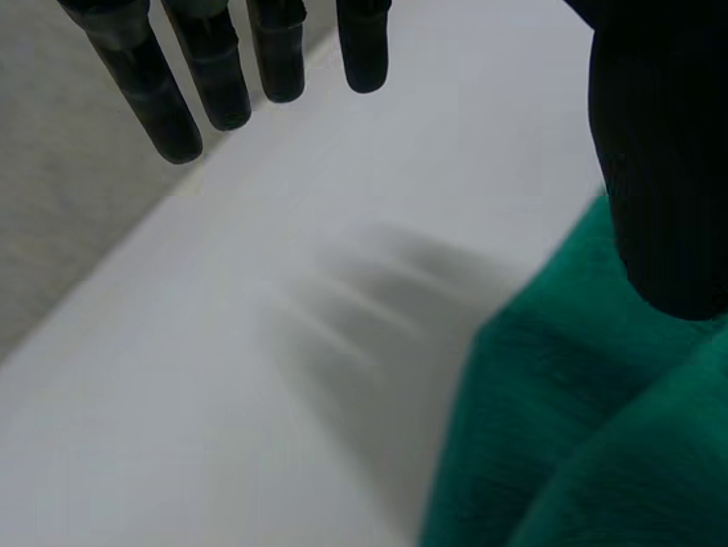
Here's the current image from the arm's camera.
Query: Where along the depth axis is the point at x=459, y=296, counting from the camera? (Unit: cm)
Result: Depth: 21.5 centimetres.
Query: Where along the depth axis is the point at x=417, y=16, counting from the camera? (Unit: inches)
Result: Estimated at 18.9 inches.
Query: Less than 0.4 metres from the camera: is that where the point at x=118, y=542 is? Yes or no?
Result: Yes.
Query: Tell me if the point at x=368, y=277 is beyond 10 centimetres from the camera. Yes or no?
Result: Yes.
